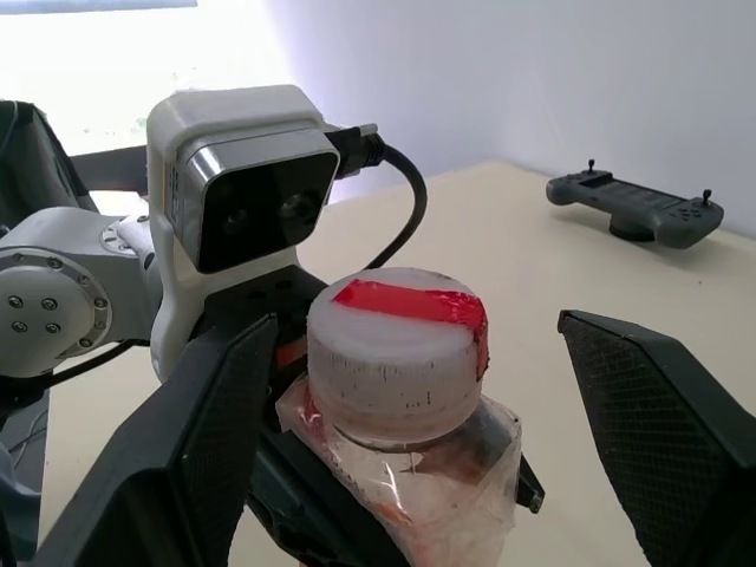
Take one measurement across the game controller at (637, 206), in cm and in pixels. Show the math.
Real span ≈ 21.1 cm
Edge pixels: (547, 184), (717, 227)
Apparent span = √((717 − 547)² + (227 − 184)²) = 175 px
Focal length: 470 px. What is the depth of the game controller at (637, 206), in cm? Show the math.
Distance = focal length × real span / apparent span = 470 × 21.1 / 175 = 56.7 cm
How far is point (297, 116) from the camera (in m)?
0.131
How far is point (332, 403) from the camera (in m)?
0.099
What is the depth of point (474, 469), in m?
0.101
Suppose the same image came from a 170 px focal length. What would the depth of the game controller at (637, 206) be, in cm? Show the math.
Distance = focal length × real span / apparent span = 170 × 21.1 / 175 = 20.5 cm
